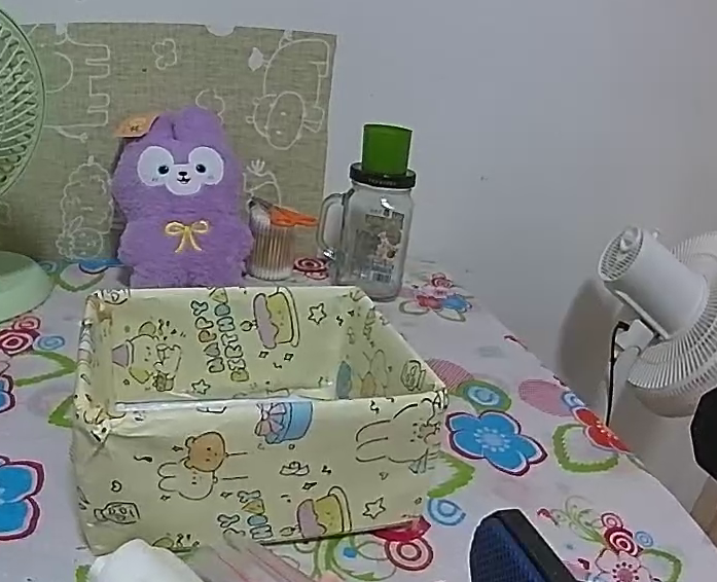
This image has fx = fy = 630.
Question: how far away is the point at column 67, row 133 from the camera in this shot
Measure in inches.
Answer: 26.1 in.

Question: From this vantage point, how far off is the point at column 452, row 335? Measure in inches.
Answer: 25.8 in.

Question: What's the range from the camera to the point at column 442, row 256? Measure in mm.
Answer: 894 mm.

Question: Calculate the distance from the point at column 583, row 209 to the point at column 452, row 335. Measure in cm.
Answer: 43.3 cm.

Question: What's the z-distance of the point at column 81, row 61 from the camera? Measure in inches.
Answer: 25.1 in.

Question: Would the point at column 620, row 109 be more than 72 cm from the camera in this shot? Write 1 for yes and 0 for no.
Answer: 1

